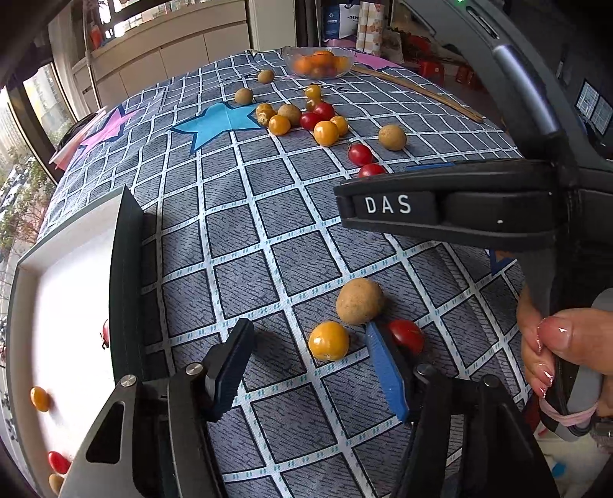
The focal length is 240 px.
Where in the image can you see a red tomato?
[407,335]

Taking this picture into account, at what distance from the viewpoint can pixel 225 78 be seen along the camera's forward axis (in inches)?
13.55

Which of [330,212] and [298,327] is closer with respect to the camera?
[298,327]

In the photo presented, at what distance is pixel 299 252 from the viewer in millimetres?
148

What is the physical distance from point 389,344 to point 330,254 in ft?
0.24

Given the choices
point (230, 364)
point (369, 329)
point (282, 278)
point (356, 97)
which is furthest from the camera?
point (356, 97)

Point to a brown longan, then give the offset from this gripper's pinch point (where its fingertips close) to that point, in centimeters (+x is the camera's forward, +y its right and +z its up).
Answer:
(359, 301), offset (-1.8, 2.5, 1.5)

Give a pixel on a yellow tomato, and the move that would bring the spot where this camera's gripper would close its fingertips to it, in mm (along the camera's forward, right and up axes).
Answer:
(328, 340), offset (-23, 10, -2)

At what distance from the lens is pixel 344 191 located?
0.10m

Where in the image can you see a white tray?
(61, 268)

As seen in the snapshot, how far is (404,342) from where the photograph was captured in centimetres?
9.4

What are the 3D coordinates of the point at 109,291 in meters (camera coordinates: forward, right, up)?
(0.096, -0.110, -0.017)

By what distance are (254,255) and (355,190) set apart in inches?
3.24

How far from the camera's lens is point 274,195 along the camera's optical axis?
173mm

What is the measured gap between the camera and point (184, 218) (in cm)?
16.4

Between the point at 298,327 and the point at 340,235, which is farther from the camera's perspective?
the point at 340,235

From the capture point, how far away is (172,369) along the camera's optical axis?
0.11m

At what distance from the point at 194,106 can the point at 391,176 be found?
356 millimetres

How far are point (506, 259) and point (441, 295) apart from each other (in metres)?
0.08

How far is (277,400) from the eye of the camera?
0.11 metres

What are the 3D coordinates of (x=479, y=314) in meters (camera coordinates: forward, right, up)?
(0.123, 0.112, -0.035)
